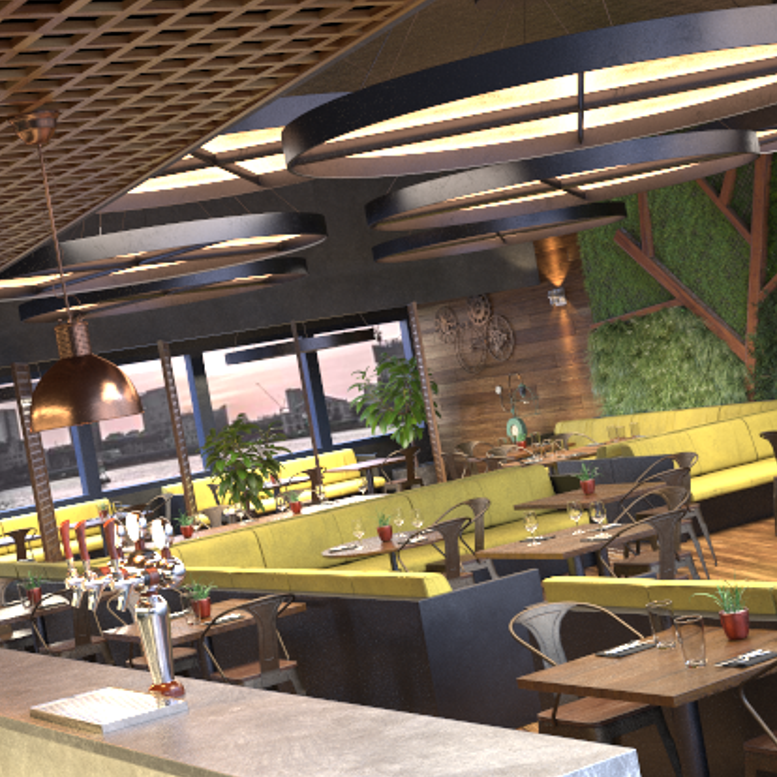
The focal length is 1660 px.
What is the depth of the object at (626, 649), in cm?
658.7
